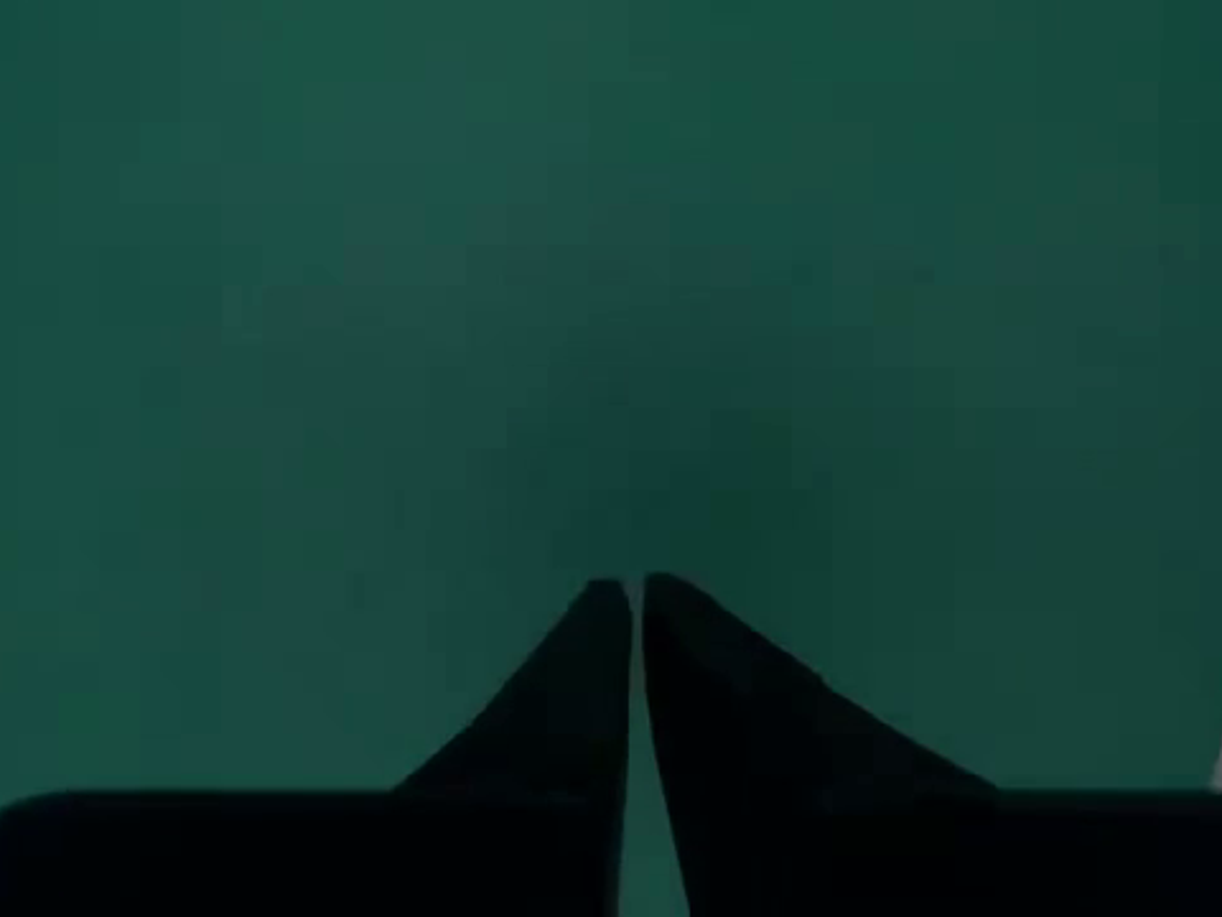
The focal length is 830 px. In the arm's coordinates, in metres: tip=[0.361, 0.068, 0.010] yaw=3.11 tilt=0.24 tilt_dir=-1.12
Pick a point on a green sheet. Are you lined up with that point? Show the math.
Green sheet: at (497, 306)
Spot straight below the gripper: (628, 578)
Gap right in the picture ≈ -0.018 m
Gap up in the picture ≈ 0.039 m
Picture right, in the arm's axes = (cos(yaw), sin(yaw)) = (cos(3.11), sin(3.11)) = (-1.000, 0.032)
Picture up, in the arm's axes = (-sin(yaw), cos(yaw)) = (-0.032, -1.000)
Move = gap right × picture right + gap up × picture up = -0.018 × (-1.000, 0.032) + 0.039 × (-0.032, -1.000) = (0.017, -0.040) m
Target = tip + move = (0.361, 0.068) + (0.017, -0.040) = (0.378, 0.028) m
Length of the move = √(0.017² + (-0.040)²) = 0.043 m
Lined up (within 0.02 m)? 0.043 ≥ 0.02, so no
